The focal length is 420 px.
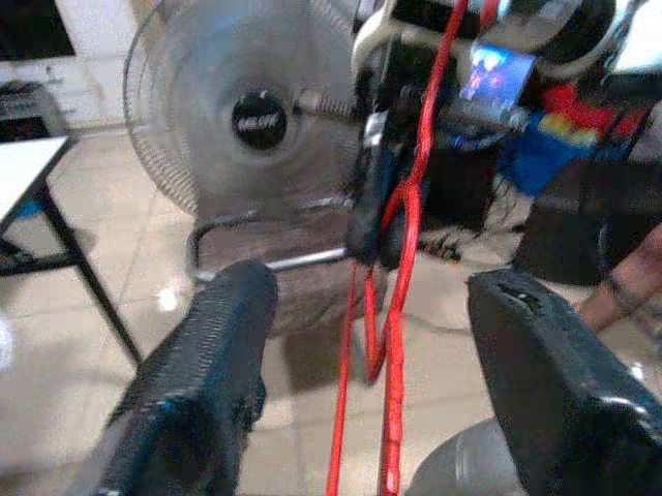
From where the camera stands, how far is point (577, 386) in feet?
0.199

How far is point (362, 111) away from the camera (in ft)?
0.715

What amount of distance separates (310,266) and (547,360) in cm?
83.6

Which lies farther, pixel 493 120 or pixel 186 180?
pixel 186 180

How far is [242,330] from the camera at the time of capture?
0.239ft

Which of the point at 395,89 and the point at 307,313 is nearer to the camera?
the point at 395,89

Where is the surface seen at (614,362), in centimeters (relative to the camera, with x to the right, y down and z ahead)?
(4.3, 1.7, 6.4)

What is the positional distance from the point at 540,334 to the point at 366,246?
0.336 ft

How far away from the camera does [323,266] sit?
898 mm

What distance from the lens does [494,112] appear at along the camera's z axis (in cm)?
20.2

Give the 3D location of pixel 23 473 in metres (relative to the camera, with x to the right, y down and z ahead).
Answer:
(-0.703, 0.503, 0.944)

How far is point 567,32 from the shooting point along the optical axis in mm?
263

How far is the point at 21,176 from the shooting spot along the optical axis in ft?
2.065

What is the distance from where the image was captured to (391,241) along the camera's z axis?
169mm

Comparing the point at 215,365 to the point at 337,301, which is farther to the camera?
the point at 337,301

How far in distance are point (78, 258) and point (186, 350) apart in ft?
2.905

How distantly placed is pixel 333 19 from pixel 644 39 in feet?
1.367
